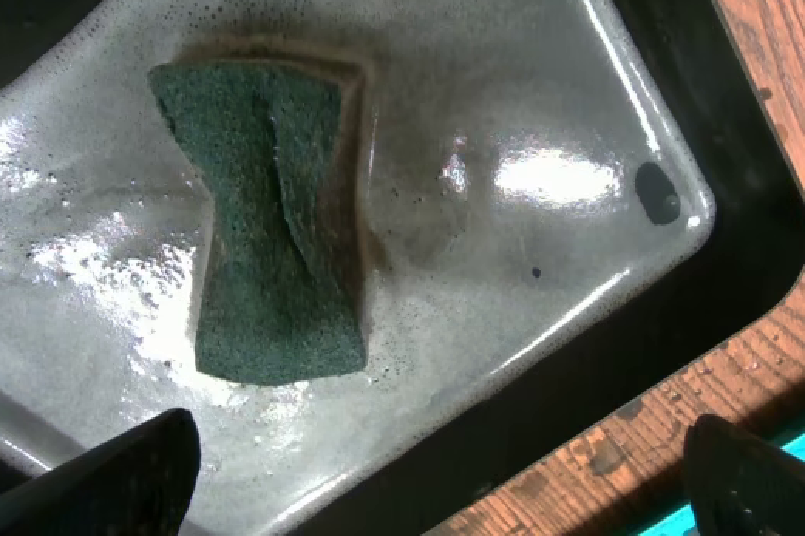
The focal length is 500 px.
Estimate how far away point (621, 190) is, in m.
0.168
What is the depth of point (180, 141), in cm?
12.4
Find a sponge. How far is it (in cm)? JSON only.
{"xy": [249, 111], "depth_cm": 12.2}
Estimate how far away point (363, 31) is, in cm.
14.2
